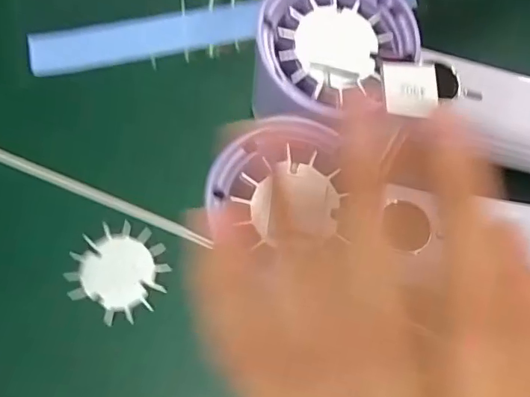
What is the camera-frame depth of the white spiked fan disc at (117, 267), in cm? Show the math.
Edge pixels: (67, 272), (168, 272)
Physical size across the line of sight ≈ 4.7 cm
Apparent size = 168 - 67 = 101 px
Focal length ≈ 490 px
Depth = focal length × physical size / apparent size = 490 × 4.7 / 101 = 22.8 cm
